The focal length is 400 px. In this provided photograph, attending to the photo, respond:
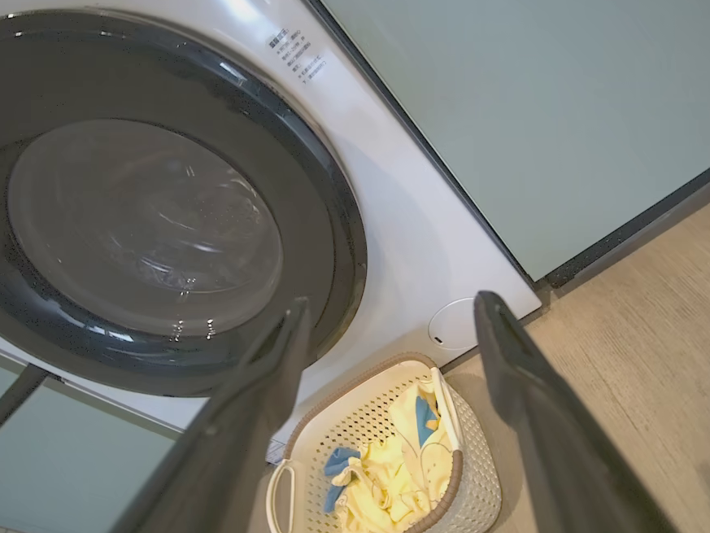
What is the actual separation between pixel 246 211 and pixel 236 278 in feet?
0.344

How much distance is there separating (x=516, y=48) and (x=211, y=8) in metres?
0.280

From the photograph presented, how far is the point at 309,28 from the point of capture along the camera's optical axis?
350 millimetres

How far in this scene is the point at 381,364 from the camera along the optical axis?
58.3 centimetres

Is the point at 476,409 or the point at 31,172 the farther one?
the point at 476,409

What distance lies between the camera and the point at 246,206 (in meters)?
0.466

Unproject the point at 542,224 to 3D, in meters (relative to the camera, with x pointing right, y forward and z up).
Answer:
(0.242, 0.494, 0.054)

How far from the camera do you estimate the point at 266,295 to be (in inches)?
21.28

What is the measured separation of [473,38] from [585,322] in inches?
16.50

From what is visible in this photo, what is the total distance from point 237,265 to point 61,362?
255 mm

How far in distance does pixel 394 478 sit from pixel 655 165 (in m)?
0.544

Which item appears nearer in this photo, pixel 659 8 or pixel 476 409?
pixel 659 8

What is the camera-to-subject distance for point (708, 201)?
0.527 m

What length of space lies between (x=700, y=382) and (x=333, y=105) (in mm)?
505

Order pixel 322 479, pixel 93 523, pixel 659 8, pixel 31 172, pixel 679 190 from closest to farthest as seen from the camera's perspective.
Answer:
pixel 659 8
pixel 31 172
pixel 679 190
pixel 322 479
pixel 93 523

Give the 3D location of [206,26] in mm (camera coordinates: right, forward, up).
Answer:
(-127, 345, 206)

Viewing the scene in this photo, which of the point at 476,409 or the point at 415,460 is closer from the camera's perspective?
the point at 415,460

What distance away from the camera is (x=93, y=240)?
1.601ft

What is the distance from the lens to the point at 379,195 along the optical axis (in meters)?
0.453

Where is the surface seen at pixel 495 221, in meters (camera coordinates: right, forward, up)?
(0.178, 0.487, 0.056)

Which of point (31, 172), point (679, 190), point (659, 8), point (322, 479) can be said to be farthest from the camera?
point (322, 479)

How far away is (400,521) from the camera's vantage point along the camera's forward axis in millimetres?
520

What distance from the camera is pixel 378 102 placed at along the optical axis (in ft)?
1.288
